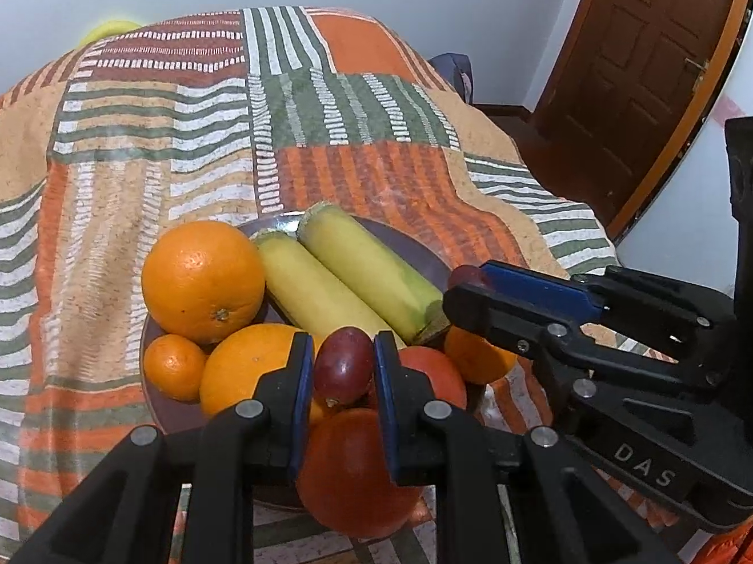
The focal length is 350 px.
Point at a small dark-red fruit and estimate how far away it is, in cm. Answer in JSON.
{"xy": [341, 363], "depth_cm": 10.9}
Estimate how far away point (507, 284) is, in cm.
13.6
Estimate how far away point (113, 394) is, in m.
0.151
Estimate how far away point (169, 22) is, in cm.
34.5
